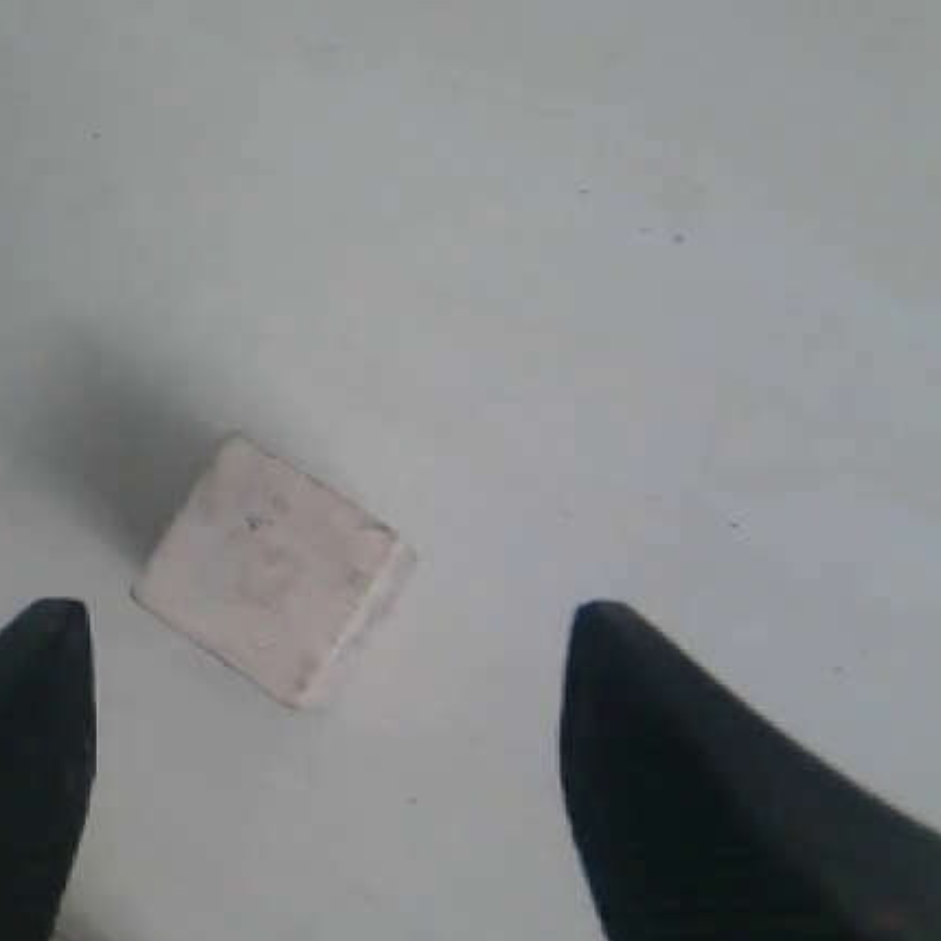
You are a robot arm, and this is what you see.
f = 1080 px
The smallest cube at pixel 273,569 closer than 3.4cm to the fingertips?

Nope.

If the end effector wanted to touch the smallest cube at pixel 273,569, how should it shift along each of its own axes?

Left by 0.9cm, down by 3.4cm, forward by 7.8cm.

